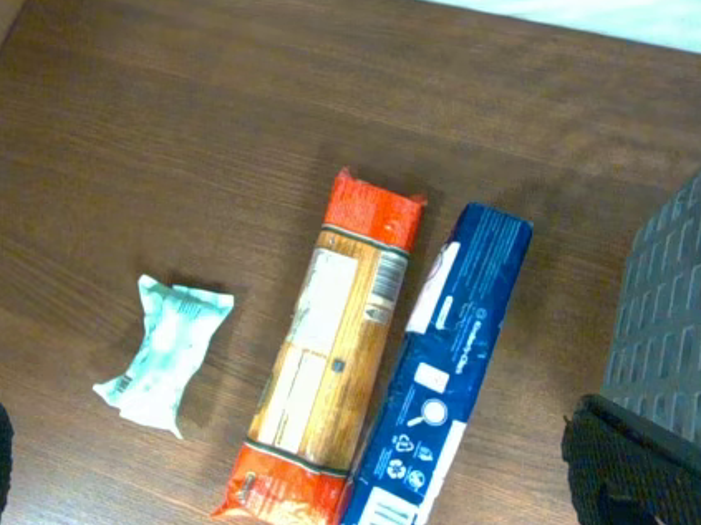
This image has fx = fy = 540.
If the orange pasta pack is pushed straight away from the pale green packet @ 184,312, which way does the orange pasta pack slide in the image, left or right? right
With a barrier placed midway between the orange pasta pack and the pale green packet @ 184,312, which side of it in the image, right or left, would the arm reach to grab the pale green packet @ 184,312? left
